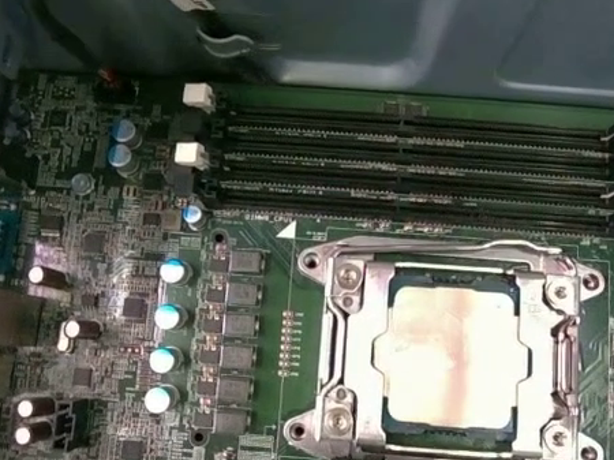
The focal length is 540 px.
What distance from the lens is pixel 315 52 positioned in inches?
7.31

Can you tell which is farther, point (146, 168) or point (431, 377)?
point (146, 168)

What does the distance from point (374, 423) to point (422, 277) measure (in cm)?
4.9

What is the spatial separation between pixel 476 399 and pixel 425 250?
50mm

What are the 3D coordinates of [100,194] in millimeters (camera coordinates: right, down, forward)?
(-72, -12, 191)

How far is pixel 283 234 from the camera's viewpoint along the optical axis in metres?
0.185

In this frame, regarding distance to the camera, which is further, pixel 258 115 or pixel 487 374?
pixel 258 115

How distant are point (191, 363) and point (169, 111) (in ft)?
0.292

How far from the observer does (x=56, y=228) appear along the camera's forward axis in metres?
0.188

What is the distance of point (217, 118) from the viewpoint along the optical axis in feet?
0.604

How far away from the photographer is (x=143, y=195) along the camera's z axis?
190mm

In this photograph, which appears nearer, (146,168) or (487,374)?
(487,374)

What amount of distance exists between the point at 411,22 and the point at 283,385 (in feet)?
0.390

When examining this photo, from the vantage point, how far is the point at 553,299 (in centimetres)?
17.1

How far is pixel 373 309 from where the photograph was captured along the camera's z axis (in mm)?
172

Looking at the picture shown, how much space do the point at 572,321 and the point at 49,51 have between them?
19.3 cm

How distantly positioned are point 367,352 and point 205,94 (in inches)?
3.82

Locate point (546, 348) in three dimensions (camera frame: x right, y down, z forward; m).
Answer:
(0.076, 0.038, 0.167)

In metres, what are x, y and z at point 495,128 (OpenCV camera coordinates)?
(0.065, -0.035, 0.188)

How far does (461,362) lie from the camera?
166 mm

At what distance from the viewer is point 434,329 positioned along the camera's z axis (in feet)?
0.554
